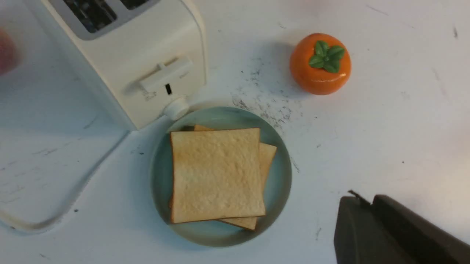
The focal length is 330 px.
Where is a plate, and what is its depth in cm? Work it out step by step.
Location: (209, 233)
Edges: (150, 176), (291, 176)
Apparent size = 291 - 150 = 141 px
True size ≈ 17.7 cm
Depth = focal length * true size / apparent size = 330 * 17.7 / 141 = 41.4 cm
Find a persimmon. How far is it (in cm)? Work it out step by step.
Location: (320, 59)
Edges: (299, 42), (342, 86)
Apparent size = sqrt((342 - 299)^2 + (86 - 42)^2) = 62 px
True size ≈ 8.1 cm
Depth = focal length * true size / apparent size = 330 * 8.1 / 62 = 43.1 cm
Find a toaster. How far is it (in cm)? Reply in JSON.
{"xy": [131, 41], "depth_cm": 29.5}
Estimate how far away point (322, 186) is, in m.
0.447
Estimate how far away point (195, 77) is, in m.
0.373
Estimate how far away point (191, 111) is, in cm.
45.2
